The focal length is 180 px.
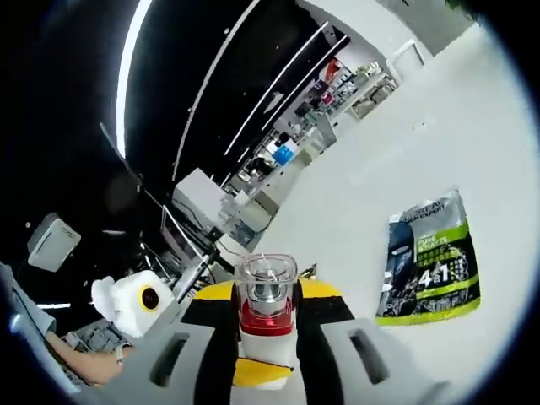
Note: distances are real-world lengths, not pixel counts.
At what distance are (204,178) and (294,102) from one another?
11.802ft

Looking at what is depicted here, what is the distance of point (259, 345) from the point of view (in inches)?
3.73

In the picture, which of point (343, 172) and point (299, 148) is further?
point (299, 148)

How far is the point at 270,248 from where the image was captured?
22.50 inches

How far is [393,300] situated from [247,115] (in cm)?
517.8

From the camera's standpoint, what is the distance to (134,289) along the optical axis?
0.112 meters

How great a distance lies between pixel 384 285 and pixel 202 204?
455.3 centimetres

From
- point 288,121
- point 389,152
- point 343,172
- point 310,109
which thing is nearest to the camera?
point 389,152

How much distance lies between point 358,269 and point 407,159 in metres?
0.242

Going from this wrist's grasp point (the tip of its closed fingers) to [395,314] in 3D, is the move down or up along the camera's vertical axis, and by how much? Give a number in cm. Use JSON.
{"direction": "down", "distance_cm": 5.5}

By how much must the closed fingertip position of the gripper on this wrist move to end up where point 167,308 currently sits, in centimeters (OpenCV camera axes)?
(-11.4, 5.3, 0.9)

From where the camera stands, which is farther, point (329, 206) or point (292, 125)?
point (292, 125)

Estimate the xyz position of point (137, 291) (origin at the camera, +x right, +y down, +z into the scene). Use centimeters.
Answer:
(-11.8, 8.1, 11.4)

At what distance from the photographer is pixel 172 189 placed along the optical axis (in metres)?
4.574

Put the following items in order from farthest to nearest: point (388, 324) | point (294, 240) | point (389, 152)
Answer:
point (294, 240)
point (389, 152)
point (388, 324)

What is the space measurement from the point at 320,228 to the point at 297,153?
2405 millimetres

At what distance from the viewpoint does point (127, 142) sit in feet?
6.688

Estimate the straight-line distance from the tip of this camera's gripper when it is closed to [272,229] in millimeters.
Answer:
596

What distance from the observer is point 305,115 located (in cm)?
474.5

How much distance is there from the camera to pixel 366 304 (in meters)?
0.159

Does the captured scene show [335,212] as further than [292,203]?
No

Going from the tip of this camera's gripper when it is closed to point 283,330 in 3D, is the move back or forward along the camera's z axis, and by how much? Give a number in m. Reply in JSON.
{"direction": "back", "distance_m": 0.037}

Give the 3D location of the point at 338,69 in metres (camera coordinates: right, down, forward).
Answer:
(2.190, -4.112, 4.045)

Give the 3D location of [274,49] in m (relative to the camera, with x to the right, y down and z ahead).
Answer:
(0.137, -3.172, 2.668)

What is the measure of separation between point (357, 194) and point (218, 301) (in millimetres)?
371

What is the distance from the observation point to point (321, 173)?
74.3 cm

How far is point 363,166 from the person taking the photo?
0.431m
